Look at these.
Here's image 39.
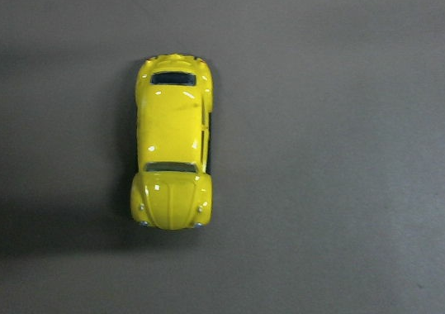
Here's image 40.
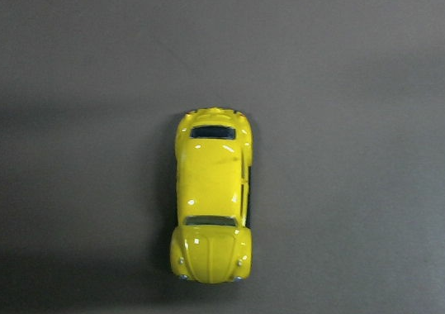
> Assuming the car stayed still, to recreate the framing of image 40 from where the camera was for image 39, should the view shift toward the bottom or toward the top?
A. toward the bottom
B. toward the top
B
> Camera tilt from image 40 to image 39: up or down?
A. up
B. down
B
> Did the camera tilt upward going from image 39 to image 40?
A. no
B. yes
B
